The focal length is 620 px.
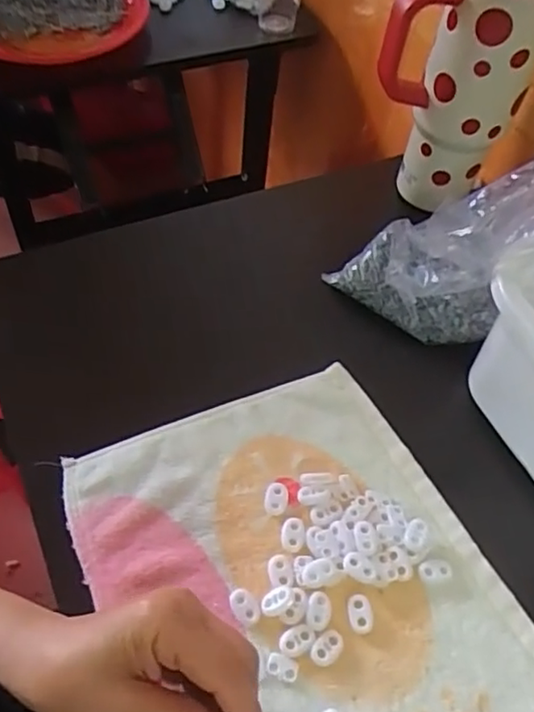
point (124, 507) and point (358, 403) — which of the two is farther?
point (358, 403)

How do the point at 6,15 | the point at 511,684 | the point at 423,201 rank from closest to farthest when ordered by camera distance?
the point at 511,684 → the point at 423,201 → the point at 6,15

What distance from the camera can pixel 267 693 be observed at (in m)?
0.351

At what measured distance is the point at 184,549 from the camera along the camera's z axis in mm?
394

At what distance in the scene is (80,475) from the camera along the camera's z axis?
1.367ft

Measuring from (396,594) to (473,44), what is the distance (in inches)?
16.07

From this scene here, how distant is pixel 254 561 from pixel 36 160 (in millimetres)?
956

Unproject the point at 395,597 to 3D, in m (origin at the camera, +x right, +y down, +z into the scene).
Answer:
(0.080, 0.151, 0.387)

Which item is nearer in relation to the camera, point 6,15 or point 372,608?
point 372,608

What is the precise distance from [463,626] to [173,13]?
82.4 cm

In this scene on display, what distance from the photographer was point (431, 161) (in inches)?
22.55

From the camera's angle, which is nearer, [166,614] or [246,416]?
[166,614]

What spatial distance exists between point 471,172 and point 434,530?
341 millimetres

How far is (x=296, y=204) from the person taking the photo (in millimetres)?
581

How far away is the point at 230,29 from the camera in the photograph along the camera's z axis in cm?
82.7

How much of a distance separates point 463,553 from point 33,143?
0.999 m

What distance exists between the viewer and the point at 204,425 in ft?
1.465

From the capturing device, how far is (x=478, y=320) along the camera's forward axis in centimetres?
49.3

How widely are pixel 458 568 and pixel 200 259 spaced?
365 millimetres

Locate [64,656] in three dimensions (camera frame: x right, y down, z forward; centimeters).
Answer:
(-9.7, 14.4, 29.1)

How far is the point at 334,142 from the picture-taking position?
1044 mm

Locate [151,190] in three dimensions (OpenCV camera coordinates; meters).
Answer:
(-0.210, -0.301, 1.129)

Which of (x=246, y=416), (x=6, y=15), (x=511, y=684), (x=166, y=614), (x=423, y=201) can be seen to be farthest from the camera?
(x=6, y=15)
